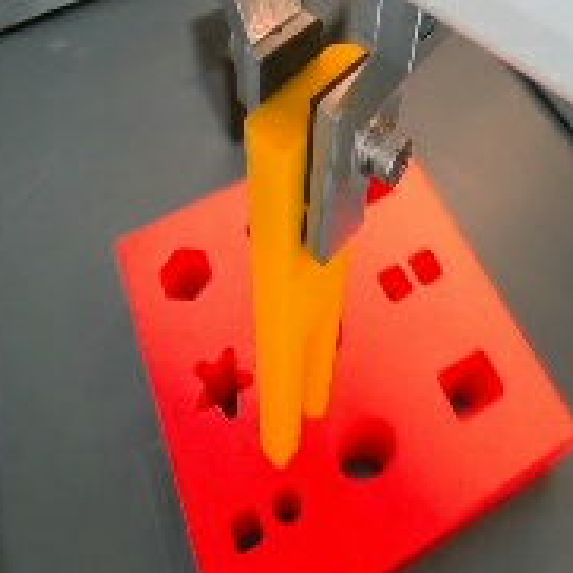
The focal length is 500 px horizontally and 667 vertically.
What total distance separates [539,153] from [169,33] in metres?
0.390

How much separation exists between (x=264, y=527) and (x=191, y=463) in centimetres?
5.2

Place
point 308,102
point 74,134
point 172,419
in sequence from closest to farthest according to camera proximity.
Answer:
point 308,102 < point 172,419 < point 74,134

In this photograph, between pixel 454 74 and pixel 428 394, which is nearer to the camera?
pixel 428 394

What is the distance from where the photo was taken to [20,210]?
441 mm

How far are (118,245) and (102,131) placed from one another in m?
0.163

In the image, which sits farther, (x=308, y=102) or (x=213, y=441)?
(x=213, y=441)

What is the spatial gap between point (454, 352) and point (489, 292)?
46mm

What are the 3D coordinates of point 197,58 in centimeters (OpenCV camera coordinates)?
(-9.4, -18.1, 52.7)

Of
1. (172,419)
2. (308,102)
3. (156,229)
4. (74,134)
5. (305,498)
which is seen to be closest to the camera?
(308,102)

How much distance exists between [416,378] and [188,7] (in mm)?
424

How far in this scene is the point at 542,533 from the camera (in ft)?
1.052

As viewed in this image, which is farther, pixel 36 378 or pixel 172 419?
pixel 36 378

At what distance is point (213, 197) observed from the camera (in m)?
0.378

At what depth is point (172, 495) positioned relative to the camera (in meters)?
0.332

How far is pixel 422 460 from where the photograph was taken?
0.292 meters

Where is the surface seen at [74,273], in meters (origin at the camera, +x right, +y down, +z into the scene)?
(-0.178, -0.008, 0.411)

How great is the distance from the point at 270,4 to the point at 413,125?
383 millimetres

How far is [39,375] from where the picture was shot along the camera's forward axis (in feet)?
1.218

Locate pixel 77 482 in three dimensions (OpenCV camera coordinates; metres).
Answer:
(-0.145, 0.102, 0.336)

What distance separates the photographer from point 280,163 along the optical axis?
0.122 meters

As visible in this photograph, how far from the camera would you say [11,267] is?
1.358 ft

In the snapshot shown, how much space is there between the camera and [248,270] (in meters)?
0.350
